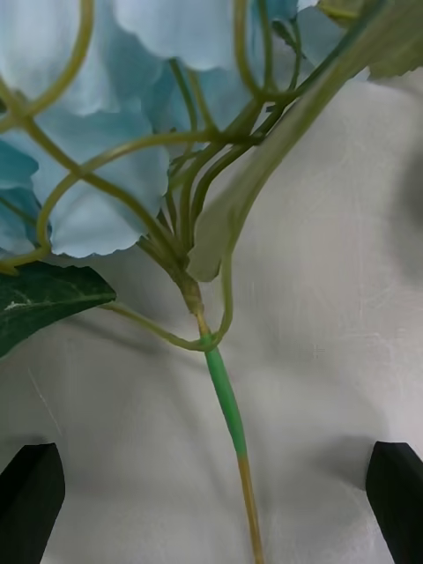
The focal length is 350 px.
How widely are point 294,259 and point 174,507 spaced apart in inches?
3.31

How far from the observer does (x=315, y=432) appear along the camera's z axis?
10.3cm

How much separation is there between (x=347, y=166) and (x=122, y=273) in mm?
77

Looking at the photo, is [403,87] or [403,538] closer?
[403,538]

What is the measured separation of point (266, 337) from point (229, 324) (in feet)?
0.039

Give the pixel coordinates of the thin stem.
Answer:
(226, 410)

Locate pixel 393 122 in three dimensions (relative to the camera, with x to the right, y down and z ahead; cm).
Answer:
(5.7, -4.9, 10.6)

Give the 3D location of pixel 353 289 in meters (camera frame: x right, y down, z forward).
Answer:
(0.044, 0.002, 0.104)

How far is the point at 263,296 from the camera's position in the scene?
0.106m

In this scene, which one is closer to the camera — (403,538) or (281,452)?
(403,538)

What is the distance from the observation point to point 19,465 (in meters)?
0.088

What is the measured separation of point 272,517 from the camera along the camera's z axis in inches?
4.07

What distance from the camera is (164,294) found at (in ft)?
0.351

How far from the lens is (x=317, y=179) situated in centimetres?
10.6

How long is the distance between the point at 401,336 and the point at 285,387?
3.8cm

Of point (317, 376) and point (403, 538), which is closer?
point (403, 538)

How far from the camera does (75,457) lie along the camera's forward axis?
10.7cm

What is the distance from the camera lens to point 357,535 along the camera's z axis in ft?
0.334
